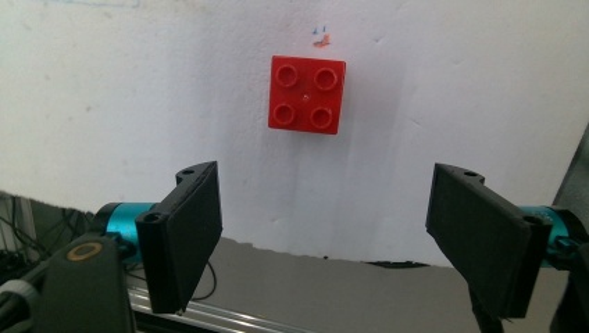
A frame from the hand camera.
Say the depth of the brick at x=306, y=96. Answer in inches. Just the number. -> 5.1
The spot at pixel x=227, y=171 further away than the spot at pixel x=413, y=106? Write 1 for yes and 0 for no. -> 1
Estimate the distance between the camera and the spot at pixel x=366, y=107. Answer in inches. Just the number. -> 6.4
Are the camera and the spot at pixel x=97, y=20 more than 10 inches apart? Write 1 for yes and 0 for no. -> 0
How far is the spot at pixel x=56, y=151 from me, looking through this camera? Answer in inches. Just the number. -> 7.7
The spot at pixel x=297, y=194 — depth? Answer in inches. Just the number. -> 7.2
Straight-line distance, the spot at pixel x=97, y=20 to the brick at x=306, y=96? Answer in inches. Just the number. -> 5.2
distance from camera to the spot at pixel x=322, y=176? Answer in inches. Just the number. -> 7.0
